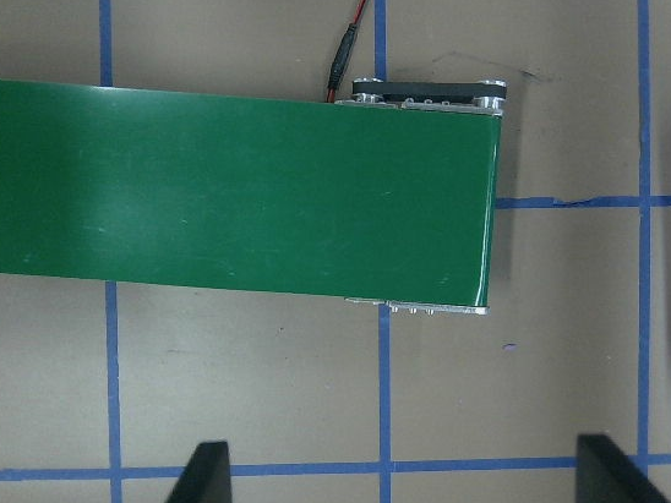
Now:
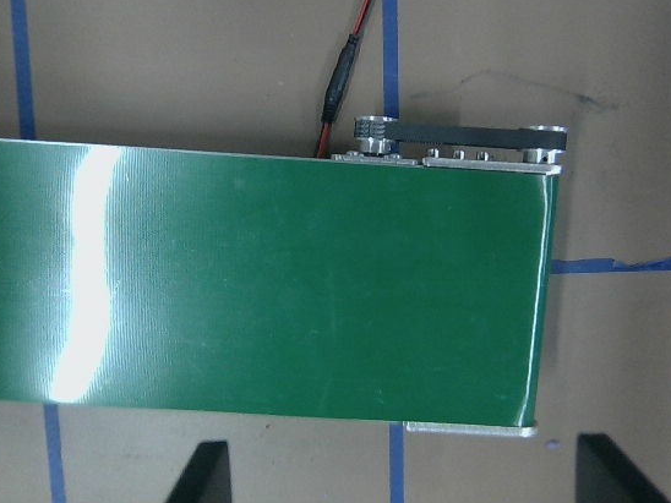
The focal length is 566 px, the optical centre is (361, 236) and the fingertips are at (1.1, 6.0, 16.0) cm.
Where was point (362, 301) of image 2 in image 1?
[353, 206]
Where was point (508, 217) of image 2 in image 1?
[464, 146]
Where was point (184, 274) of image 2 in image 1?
[217, 182]
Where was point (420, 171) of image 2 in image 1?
[398, 112]
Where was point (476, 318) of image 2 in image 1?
[440, 222]
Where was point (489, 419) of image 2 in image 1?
[452, 299]
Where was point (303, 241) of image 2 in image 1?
[309, 161]
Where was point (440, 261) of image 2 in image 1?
[413, 178]
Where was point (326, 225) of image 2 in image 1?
[327, 150]
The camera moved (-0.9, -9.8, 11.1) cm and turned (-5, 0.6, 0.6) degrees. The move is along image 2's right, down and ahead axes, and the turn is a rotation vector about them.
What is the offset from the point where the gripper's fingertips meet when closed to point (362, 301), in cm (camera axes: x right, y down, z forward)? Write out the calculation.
Same point in image 1: (353, 206)
Lens distortion: small
With the camera's turn undone = (353, 206) rotated by (5, -0.6, -0.6) degrees = (346, 156)
Disparity in y = 156 - 301 = -145 px
Pixels from centre = 156 - 236 = -80 px
Depth = (focal length · move down - pixels from centre · move ahead) / disparity = (566 · (-9.8) - (-80) · 11.1) / (-145) = (-5546.8 - (-888)) / (-145) = -4658.8 / (-145) = 32.1 cm
Right of the camera = (x - centre x) · depth / focal length = (362 - 361) · 32.1 / 566 = 0.1 cm
Down from the camera = (y - centre y) · depth / focal length = (301 - 236) · 32.1 / 566 = 3.7 cm
From the fingertips = (right, down, depth) - fingertips = (0.1, 3.7, 32.1) - (1.1, 6.0, 16.0) = (-1.0, -2.3, 16.1) cm
Between the fingers? no
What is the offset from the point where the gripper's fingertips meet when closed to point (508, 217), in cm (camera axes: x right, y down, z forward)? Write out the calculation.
Same point in image 1: (464, 146)
Lens distortion: small
With the camera's turn undone = (464, 146) rotated by (5, -0.6, -0.6) degrees = (458, 94)
Disparity in y = 94 - 217 = -123 px
Pixels from centre = 94 - 236 = -142 px
Depth = (focal length · move down - pixels from centre · move ahead) / disparity = (566 · (-9.8) - (-142) · 11.1) / (-123) = (-5546.8 - (-1576.2)) / (-123) = -3970.6 / (-123) = 32.3 cm
Right of the camera = (x - centre x) · depth / focal length = (508 - 361) · 32.3 / 566 = 8.4 cm
Down from the camera = (y - centre y) · depth / focal length = (217 - 236) · 32.3 / 566 = -1.1 cm
From the fingertips = (right, down, depth) - fingertips = (8.4, -1.1, 32.3) - (1.1, 6.0, 16.0) = (7.3, -7.1, 16.3) cm
Between the fingers? no
